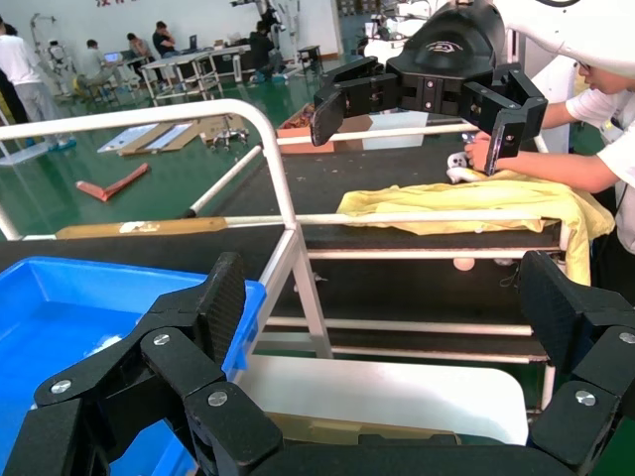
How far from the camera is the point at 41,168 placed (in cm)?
495.4

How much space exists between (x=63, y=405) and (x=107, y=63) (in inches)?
300.94

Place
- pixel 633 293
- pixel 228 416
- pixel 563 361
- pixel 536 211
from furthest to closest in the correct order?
pixel 633 293 → pixel 536 211 → pixel 563 361 → pixel 228 416

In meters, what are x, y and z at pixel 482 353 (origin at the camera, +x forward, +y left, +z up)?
(1.196, -0.475, -0.332)

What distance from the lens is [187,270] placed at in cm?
72.7

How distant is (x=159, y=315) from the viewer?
12.1cm

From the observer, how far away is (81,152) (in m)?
5.255

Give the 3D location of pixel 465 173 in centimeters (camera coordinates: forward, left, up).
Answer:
(126.5, -44.7, 19.6)

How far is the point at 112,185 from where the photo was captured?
13.733 ft

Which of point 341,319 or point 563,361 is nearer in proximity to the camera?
point 563,361

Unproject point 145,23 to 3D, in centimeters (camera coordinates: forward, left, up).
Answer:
(653.8, 248.9, 313.7)

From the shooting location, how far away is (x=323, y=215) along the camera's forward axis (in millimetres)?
1162

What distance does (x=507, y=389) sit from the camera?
0.639 meters

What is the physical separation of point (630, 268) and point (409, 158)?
79.2cm

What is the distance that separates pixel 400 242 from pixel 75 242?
0.716 metres

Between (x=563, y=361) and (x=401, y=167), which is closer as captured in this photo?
(x=563, y=361)

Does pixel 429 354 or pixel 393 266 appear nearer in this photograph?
pixel 429 354

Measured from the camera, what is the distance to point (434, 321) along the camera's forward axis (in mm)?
1301

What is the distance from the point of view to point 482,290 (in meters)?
1.390

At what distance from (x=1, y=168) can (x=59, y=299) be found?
548.3 cm

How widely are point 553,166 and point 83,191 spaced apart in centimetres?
425.9

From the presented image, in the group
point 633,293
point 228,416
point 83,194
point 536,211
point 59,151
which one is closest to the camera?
point 228,416

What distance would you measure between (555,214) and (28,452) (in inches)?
43.22
